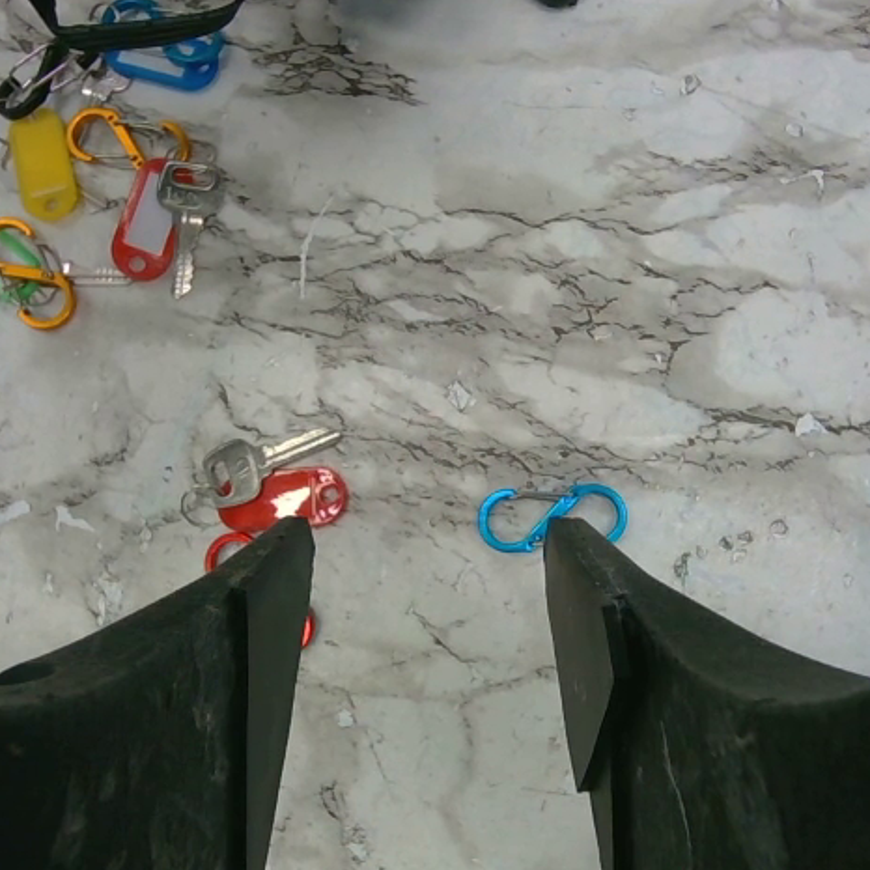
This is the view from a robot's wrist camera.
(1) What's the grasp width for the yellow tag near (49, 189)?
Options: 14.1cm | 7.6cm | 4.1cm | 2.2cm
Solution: 2.2cm
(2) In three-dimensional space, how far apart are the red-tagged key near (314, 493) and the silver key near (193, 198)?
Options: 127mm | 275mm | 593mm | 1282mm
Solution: 127mm
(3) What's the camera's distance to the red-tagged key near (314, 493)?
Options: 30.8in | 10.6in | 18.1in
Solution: 10.6in
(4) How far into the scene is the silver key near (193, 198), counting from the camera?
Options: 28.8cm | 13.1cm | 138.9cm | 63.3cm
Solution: 28.8cm
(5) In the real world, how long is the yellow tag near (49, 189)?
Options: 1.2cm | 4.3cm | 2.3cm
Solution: 4.3cm
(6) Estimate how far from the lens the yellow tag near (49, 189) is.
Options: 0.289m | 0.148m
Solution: 0.289m
